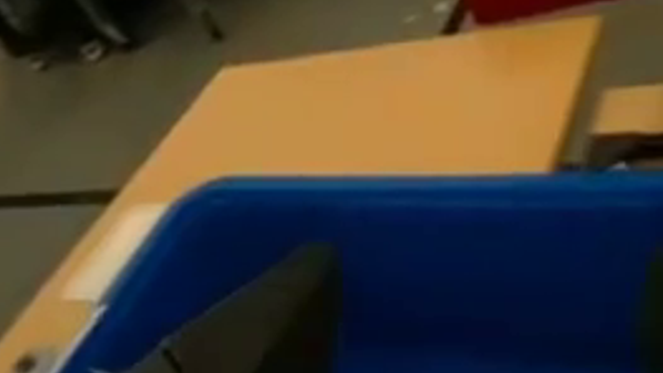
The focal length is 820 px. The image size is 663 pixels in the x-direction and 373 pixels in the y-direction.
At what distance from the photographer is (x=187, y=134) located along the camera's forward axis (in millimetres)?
1409

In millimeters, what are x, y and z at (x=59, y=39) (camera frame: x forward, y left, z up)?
(3869, 1232, 682)

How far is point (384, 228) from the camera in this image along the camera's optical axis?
0.661 meters

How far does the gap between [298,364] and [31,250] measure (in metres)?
2.826

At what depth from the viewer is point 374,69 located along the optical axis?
1296mm

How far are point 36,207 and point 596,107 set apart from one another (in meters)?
2.352

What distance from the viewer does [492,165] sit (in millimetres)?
988

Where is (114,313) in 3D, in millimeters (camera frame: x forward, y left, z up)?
(645, 161, -95)

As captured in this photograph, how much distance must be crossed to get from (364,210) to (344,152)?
50.4 centimetres

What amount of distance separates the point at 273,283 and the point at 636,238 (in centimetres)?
50.1

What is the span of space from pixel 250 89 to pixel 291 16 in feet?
5.823

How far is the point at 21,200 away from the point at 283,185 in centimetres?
256.6

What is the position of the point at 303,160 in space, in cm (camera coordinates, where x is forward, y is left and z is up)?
(118.4, 3.6, 3.9)

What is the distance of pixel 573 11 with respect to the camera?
4.029 ft

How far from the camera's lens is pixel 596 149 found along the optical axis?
0.887 meters

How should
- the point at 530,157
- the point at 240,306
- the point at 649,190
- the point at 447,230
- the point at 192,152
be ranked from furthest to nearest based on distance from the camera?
the point at 192,152, the point at 530,157, the point at 447,230, the point at 649,190, the point at 240,306

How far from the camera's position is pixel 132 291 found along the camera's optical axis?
2.164 feet

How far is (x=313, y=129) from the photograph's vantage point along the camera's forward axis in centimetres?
124.2

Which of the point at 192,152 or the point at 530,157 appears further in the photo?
the point at 192,152

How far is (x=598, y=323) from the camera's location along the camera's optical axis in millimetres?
621

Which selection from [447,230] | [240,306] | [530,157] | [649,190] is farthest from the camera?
[530,157]

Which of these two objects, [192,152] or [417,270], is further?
[192,152]

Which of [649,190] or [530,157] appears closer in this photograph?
[649,190]
